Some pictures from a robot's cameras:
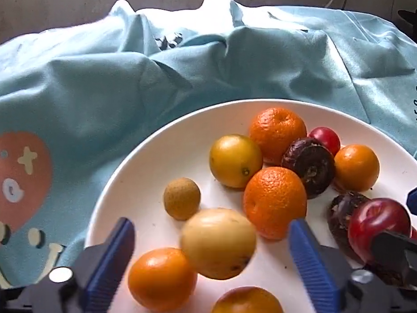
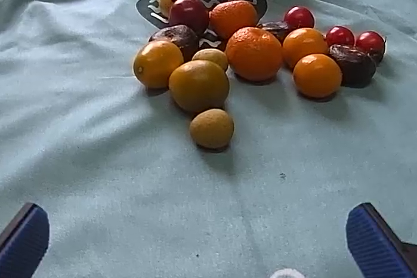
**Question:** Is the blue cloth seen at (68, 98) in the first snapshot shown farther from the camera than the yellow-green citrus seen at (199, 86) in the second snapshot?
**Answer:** no

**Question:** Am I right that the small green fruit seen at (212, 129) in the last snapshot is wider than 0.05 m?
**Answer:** no

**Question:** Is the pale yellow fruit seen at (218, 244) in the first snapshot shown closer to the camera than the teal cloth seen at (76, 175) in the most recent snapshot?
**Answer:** yes

